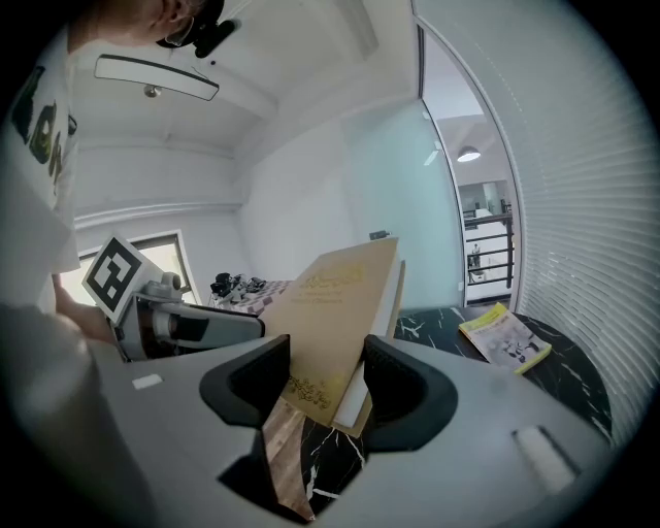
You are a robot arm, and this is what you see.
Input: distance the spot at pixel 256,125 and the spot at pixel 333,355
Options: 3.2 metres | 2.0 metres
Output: 3.2 metres
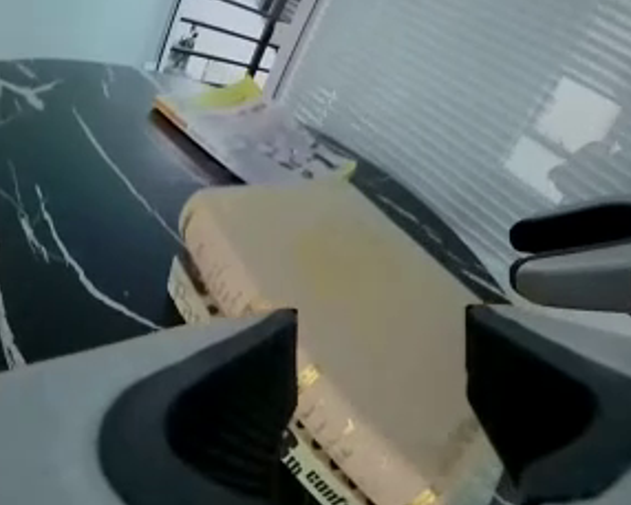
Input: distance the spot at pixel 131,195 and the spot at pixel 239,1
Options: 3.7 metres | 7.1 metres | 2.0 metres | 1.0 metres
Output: 2.0 metres
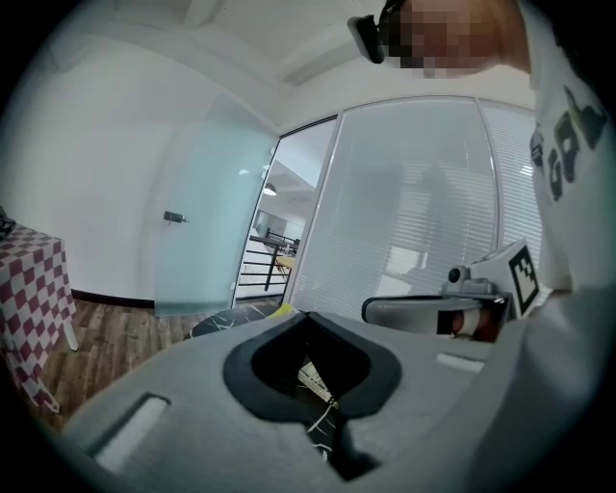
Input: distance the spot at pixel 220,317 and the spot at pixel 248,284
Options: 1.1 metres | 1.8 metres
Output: 1.8 metres
